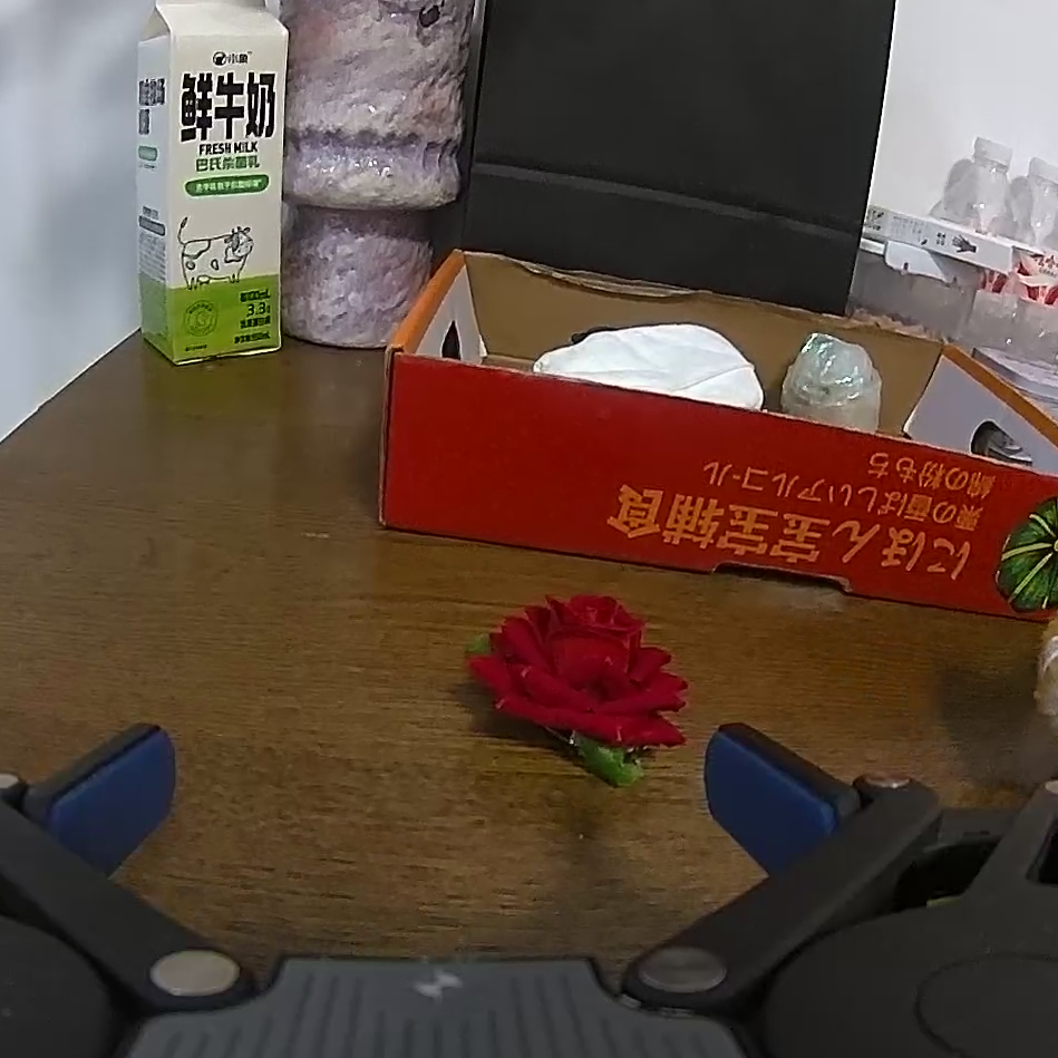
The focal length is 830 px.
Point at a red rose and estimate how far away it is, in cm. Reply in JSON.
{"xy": [580, 670], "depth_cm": 20.8}
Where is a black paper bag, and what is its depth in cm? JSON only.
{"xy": [680, 85], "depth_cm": 43.6}
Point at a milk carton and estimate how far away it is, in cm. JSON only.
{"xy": [212, 174], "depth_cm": 43.0}
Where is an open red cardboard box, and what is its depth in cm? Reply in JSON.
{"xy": [725, 497], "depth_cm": 29.4}
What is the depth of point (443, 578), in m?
0.30
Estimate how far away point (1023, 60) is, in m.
0.48
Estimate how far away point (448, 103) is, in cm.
46.0
